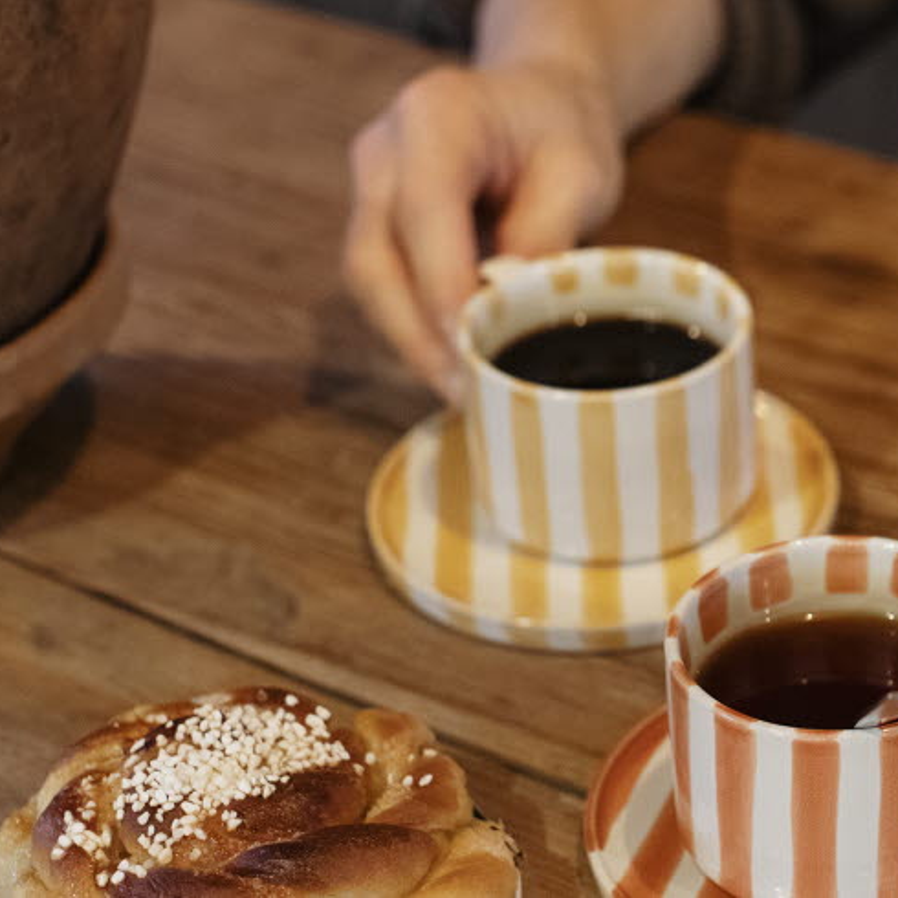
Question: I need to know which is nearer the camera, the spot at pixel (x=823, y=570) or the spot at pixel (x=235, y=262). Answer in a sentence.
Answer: Of the spot at pixel (x=823, y=570) and the spot at pixel (x=235, y=262), nearest the camera position is the spot at pixel (x=823, y=570).

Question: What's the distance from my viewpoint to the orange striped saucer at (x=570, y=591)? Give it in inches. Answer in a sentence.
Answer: The distance between the lens and the orange striped saucer at (x=570, y=591) is 32.8 in.

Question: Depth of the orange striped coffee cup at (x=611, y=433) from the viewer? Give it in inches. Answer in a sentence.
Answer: The camera depth at the orange striped coffee cup at (x=611, y=433) is 31.9 in.

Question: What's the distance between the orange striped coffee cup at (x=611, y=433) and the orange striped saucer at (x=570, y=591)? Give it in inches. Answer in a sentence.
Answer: The orange striped saucer at (x=570, y=591) lies at a distance from the orange striped coffee cup at (x=611, y=433) of about 2.2 in.

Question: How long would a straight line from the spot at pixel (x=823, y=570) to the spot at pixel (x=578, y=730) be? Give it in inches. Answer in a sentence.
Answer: In the real scene, the spot at pixel (x=823, y=570) and the spot at pixel (x=578, y=730) are separated by 3.8 in, point to point.

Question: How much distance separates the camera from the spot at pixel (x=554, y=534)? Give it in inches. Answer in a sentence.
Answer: Seen from the camera, the spot at pixel (x=554, y=534) lies at a depth of 33.0 in.

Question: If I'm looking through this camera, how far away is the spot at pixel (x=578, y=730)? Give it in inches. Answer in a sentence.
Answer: The spot at pixel (x=578, y=730) is at a depth of 31.1 in.

